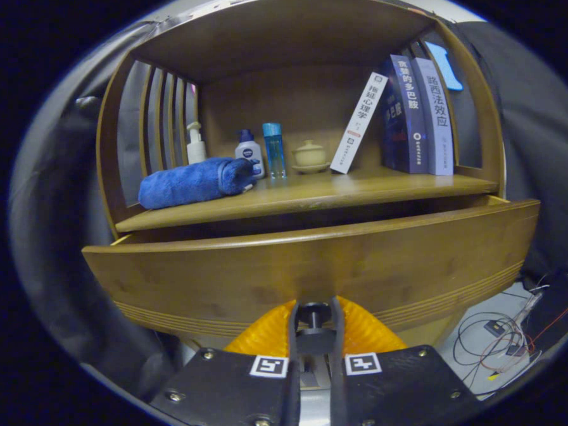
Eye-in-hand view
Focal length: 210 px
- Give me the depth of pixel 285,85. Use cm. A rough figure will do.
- 46 cm
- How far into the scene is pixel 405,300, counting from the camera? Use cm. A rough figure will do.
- 13 cm
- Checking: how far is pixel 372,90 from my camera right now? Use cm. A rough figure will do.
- 30 cm
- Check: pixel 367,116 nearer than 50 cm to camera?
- Yes
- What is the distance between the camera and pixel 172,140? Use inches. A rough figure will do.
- 15 in
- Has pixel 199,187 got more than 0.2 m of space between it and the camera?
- Yes
